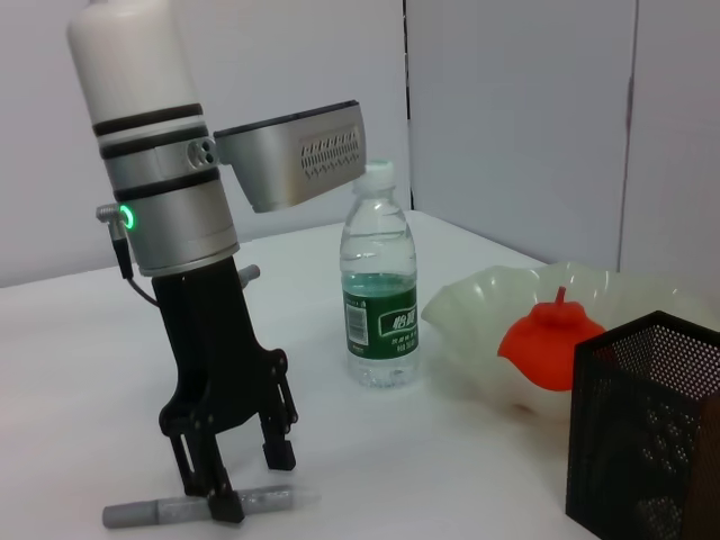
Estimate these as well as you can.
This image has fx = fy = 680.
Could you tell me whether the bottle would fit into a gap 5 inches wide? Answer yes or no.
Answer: yes
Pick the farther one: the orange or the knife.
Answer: the orange
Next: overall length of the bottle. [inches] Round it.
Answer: 7 inches
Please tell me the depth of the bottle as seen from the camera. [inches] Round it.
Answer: 20 inches
